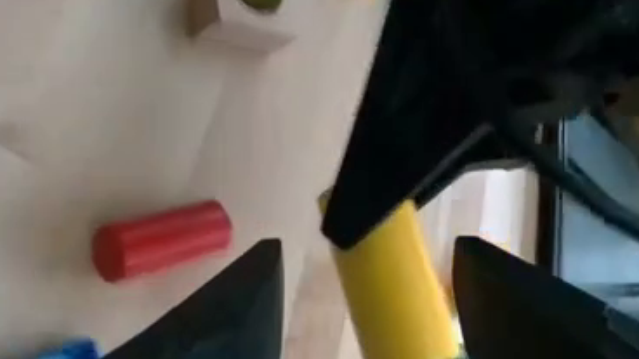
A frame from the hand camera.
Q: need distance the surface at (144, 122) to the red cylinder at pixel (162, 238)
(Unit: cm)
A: 7.2 centimetres
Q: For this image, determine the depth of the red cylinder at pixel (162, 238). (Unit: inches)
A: 10.2 inches
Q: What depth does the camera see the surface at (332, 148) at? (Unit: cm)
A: 39.5 centimetres
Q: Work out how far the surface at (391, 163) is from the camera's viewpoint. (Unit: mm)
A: 165 millimetres
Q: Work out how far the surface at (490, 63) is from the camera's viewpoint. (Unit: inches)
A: 6.1 inches
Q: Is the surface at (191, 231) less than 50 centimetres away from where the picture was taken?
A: Yes
